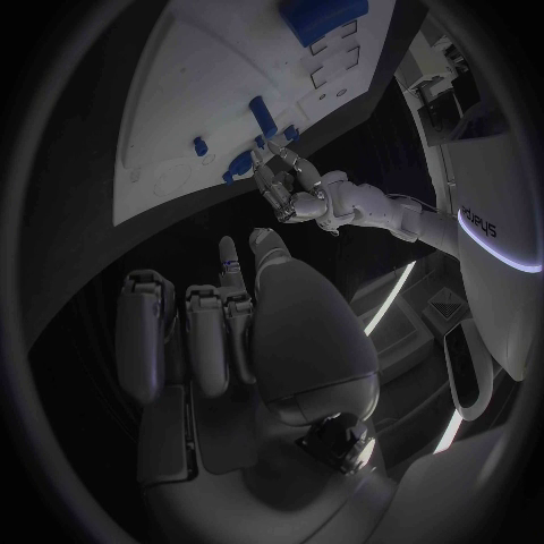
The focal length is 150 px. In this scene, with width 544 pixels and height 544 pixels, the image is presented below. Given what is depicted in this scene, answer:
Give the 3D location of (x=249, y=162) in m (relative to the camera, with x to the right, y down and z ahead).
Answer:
(-0.036, -0.174, 0.274)

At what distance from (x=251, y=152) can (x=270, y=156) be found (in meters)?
0.126

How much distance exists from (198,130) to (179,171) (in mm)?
79

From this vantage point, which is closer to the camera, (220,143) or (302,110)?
(220,143)

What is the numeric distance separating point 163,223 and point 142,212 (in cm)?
10.5

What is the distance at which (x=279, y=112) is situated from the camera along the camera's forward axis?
0.622ft

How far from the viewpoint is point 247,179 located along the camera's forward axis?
0.446 metres

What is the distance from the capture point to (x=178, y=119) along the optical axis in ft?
0.289

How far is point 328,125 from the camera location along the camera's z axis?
35.8 cm

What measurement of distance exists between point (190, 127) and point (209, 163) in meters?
0.114

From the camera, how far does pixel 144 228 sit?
23.2 cm

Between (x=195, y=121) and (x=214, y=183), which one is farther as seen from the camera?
(x=214, y=183)

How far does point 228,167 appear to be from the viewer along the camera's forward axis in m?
0.273

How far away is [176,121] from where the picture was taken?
8.8cm

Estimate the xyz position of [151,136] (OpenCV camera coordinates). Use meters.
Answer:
(-0.093, -0.086, 0.081)

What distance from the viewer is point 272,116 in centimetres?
19.0

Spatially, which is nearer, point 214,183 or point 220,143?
point 220,143
